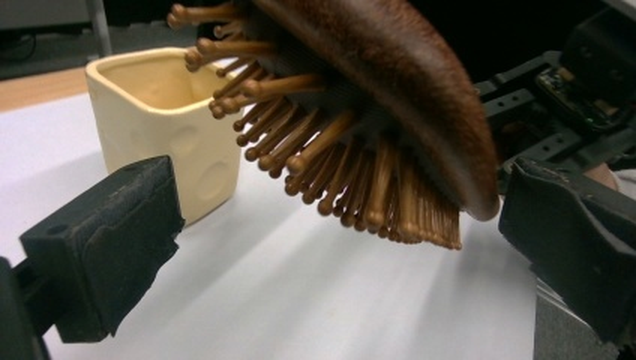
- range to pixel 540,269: 0.077 meters
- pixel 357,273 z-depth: 0.269 meters
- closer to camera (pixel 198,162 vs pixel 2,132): Pixel 198,162
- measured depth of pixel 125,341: 0.192 meters
